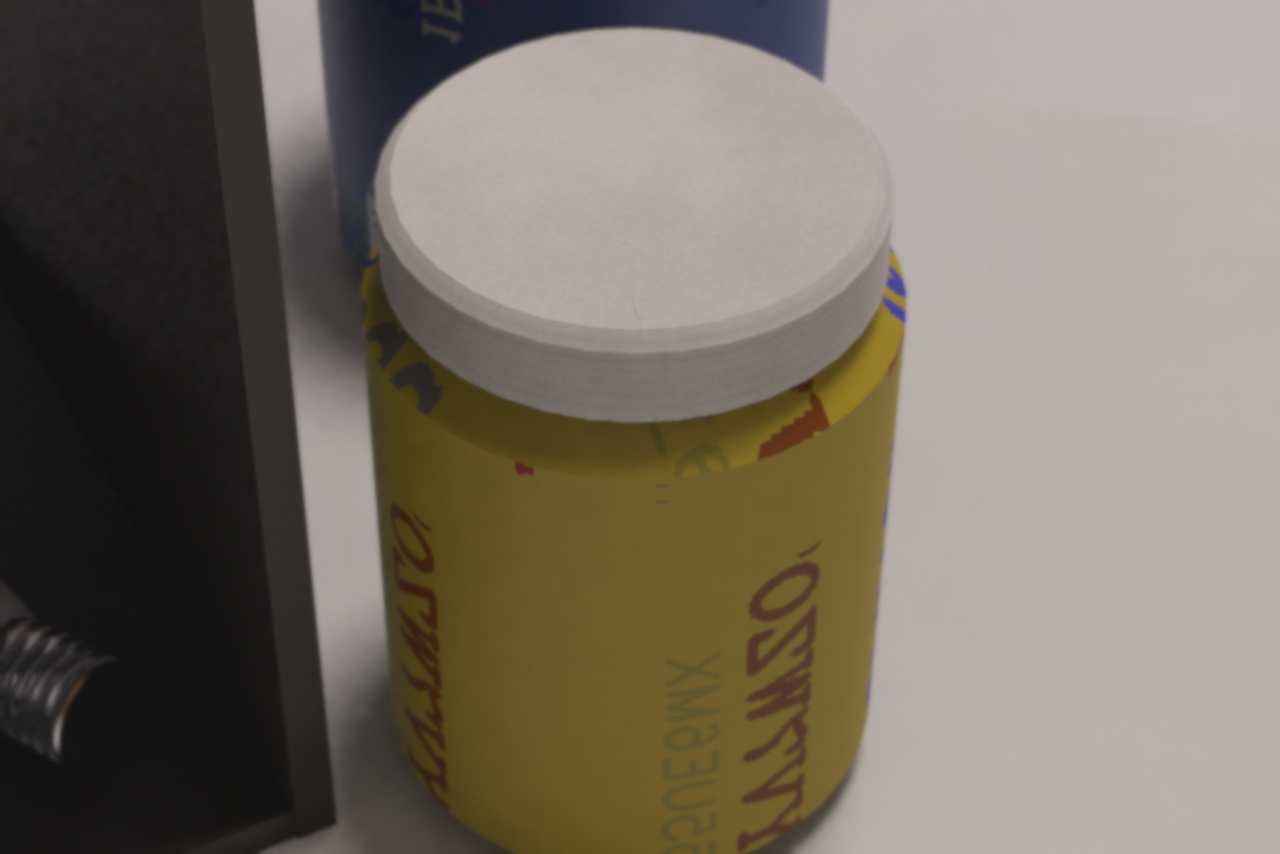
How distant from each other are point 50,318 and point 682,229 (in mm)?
146

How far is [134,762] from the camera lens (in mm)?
411

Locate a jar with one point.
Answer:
[632,439]

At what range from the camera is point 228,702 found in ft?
1.377

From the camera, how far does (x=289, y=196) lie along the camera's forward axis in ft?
1.702

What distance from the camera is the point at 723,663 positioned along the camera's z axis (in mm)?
370

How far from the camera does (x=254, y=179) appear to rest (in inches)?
12.95

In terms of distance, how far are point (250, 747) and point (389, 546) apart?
49 mm

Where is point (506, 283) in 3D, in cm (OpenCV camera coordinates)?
(-1.6, -1.7, 34.0)

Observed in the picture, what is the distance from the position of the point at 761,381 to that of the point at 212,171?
0.070 meters

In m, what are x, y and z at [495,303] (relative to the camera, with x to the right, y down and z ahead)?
(-0.017, -0.015, 0.338)

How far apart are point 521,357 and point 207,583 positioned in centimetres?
9.1

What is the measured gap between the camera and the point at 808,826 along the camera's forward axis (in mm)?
411

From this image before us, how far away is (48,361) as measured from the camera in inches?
18.46

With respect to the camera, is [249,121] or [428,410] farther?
[428,410]

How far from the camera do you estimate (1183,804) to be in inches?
16.34

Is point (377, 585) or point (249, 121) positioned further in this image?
point (377, 585)
